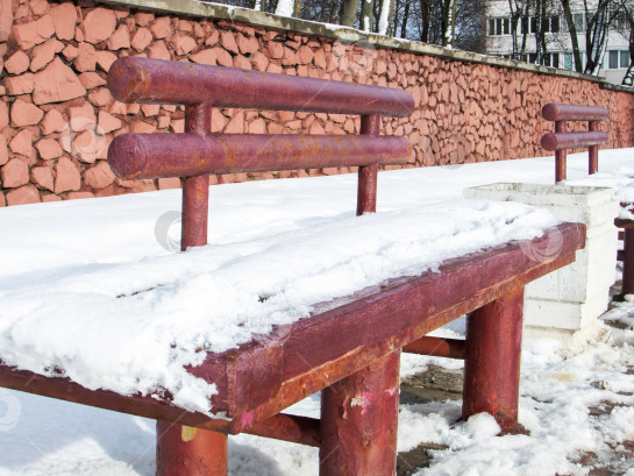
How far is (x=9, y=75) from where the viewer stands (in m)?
5.44

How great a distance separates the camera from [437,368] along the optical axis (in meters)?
3.44

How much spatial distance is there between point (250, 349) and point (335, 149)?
149cm

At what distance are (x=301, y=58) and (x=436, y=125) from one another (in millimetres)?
3148

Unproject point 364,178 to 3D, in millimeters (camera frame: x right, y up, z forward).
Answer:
(170, 211, 3003)

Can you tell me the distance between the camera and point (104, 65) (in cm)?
610

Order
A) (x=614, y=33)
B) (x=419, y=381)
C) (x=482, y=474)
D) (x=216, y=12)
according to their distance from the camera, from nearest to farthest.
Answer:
(x=482, y=474), (x=419, y=381), (x=216, y=12), (x=614, y=33)

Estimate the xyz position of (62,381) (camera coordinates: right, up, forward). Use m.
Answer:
(-0.39, -0.22, 1.30)

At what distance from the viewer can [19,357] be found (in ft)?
4.32

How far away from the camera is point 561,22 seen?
47.5 m

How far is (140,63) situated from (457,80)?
32.9 feet

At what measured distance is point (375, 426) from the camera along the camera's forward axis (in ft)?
5.98

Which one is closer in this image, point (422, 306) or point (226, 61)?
point (422, 306)

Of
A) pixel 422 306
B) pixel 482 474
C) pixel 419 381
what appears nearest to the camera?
pixel 422 306

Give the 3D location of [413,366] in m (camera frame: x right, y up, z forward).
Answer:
(0.40, -0.53, 3.45)

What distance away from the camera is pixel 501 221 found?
253 cm

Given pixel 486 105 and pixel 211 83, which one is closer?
pixel 211 83

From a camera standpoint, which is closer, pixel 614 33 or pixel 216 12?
pixel 216 12

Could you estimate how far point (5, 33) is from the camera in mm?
5392

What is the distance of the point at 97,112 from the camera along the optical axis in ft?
19.8

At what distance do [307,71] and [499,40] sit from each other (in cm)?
4106

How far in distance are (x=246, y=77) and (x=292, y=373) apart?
3.42 ft

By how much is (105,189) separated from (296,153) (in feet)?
13.1
